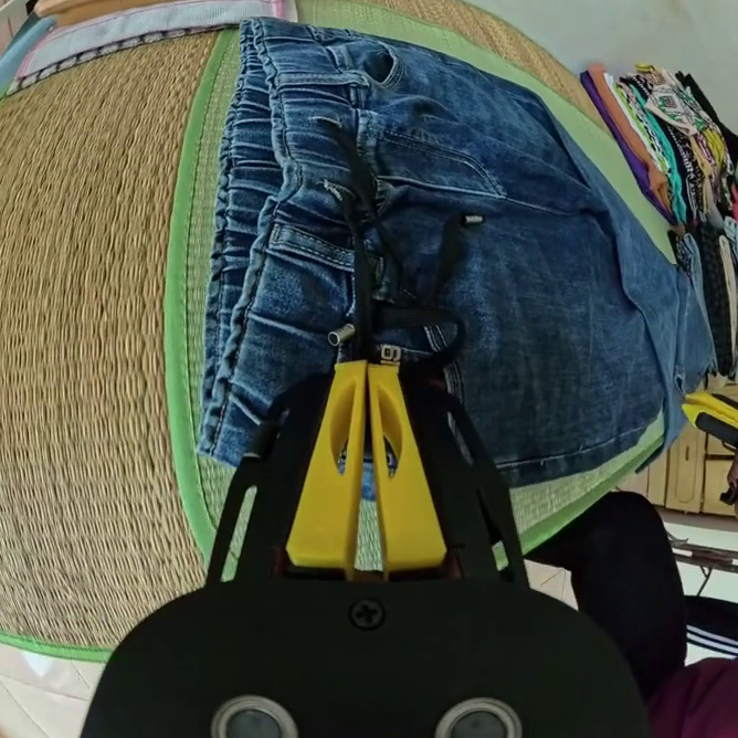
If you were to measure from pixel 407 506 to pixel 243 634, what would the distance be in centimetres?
4.7

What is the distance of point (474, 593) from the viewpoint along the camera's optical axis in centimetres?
4.8

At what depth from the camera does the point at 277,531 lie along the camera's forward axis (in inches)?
2.55

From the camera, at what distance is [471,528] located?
0.217ft

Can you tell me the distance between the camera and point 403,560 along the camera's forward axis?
0.201 ft

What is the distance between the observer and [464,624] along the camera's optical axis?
4.3 centimetres

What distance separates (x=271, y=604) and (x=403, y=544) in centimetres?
3.2

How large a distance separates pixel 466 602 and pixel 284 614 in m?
0.034

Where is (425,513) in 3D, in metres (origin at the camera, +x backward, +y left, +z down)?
(-0.070, -0.014, 0.035)

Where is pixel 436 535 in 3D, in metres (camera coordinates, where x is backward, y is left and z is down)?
(-0.065, -0.016, 0.038)

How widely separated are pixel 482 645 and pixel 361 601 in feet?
0.078

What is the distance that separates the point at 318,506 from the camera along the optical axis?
0.072 metres

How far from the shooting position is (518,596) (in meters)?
0.046

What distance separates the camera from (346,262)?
6.13 inches

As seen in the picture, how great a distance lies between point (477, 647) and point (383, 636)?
0.017m

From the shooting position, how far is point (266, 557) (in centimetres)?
5.9

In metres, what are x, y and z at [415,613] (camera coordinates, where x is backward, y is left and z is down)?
(-0.045, -0.009, 0.044)
